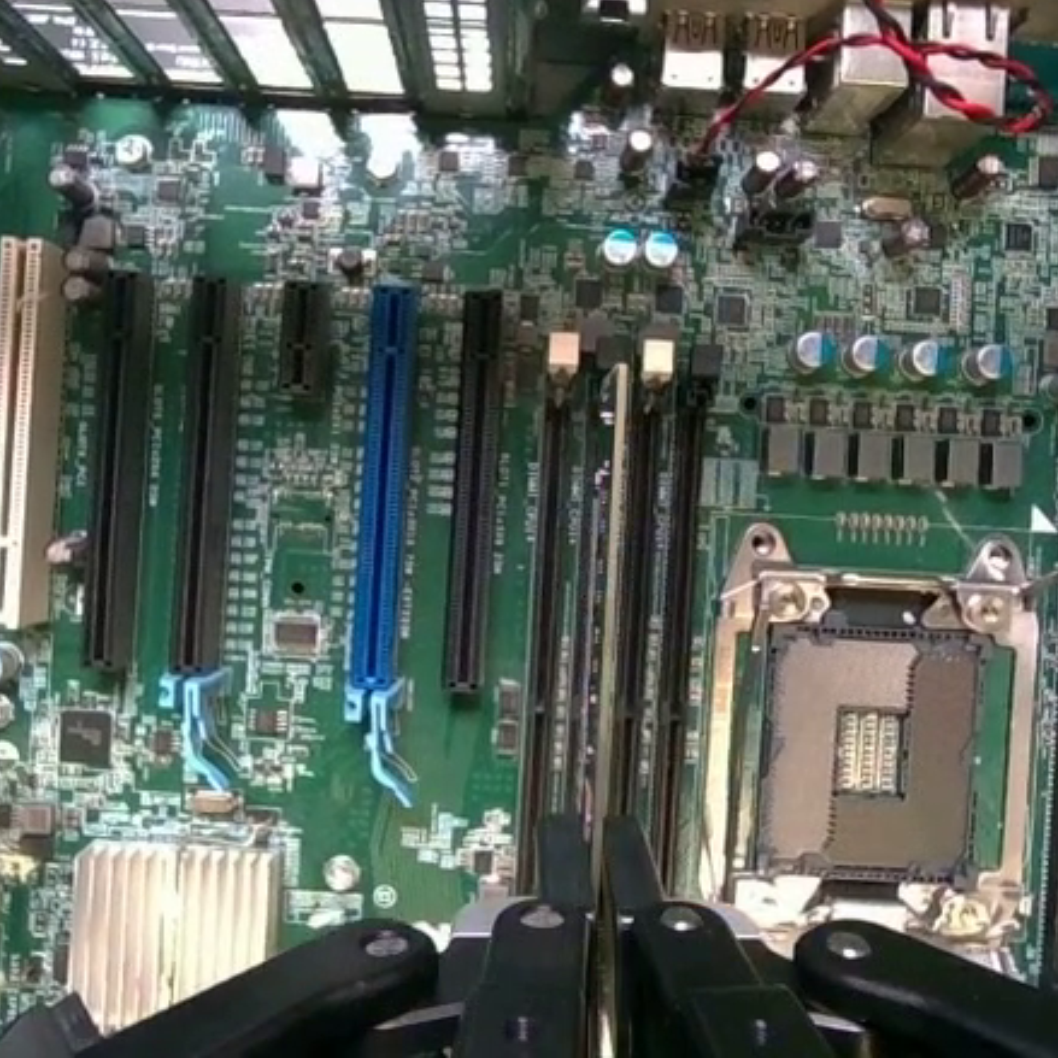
Prompt: Looking at the picture, what's the actual width of the empty CPU socket @ (x=868, y=733) (cm)? Number only.
Response: 4.7

Prompt: Quick check: how far is the empty CPU socket @ (x=868, y=733) from the heatsink @ (x=172, y=926) (cm)? Number only.
Response: 16.6

Prompt: What distance separates the empty CPU socket @ (x=868, y=733) from the camera (cm)? Number only.
Response: 22.0

